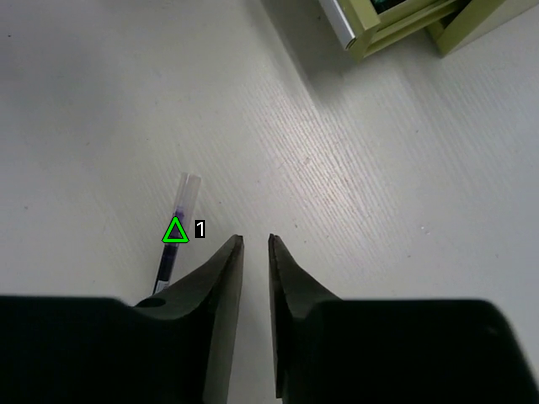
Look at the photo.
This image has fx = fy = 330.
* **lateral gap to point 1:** left by 0.066 m
